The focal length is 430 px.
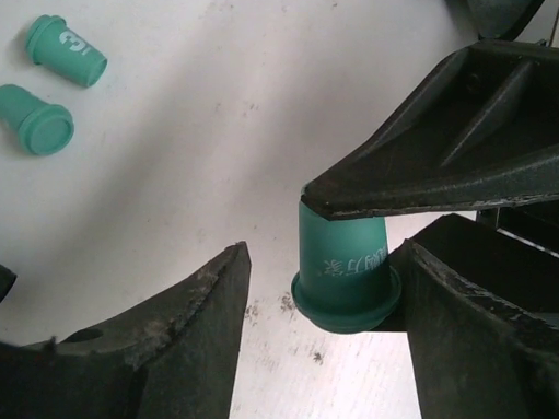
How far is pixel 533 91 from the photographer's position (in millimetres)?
127

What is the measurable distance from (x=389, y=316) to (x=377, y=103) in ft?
0.82

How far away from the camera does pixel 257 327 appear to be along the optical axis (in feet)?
0.96

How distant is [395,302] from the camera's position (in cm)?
13.2

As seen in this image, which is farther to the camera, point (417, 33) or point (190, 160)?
point (417, 33)

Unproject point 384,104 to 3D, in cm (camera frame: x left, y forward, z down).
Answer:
(-8.7, 34.9, -8.7)

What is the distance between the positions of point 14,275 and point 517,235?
276mm

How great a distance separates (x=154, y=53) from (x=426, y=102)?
0.25 meters

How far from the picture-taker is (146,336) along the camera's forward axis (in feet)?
0.26

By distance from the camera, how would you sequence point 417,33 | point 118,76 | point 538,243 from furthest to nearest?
1. point 417,33
2. point 118,76
3. point 538,243

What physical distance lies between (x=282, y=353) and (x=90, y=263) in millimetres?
140

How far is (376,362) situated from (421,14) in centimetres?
30.1

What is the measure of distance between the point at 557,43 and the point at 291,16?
0.844 ft

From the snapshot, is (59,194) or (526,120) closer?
(526,120)

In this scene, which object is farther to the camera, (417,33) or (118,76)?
(417,33)

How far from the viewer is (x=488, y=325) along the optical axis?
0.08m

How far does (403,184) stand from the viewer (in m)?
0.11

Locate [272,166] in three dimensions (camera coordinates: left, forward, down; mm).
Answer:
(5, 320, -32)

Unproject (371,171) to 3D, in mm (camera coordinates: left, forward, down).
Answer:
(-25, 117, -11)

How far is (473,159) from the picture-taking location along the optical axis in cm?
11.2

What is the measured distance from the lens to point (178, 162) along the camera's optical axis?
30.7cm

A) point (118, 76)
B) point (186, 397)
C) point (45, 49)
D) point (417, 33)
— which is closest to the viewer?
point (186, 397)

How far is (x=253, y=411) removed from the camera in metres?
0.28
